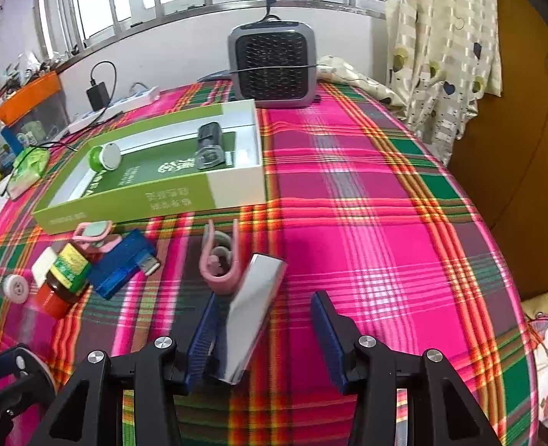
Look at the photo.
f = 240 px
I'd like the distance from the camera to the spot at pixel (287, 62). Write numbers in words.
Twenty-five centimetres

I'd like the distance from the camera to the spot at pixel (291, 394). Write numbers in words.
Nine centimetres

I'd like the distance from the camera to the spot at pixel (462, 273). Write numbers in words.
Thirteen centimetres

